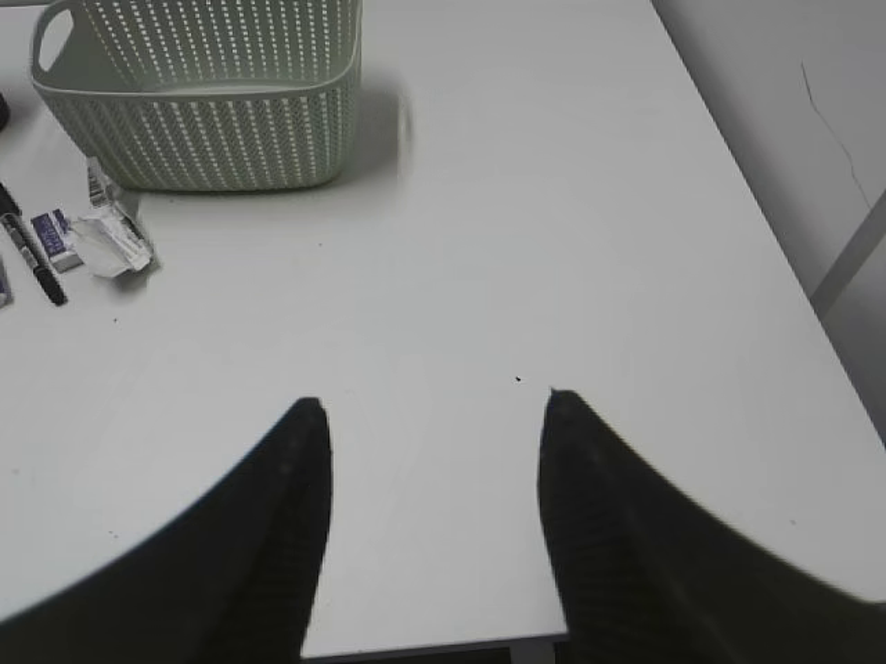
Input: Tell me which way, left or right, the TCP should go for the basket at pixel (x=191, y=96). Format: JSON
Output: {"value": "left"}
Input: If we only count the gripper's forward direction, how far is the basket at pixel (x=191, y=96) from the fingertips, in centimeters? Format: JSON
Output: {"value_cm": 32.2}
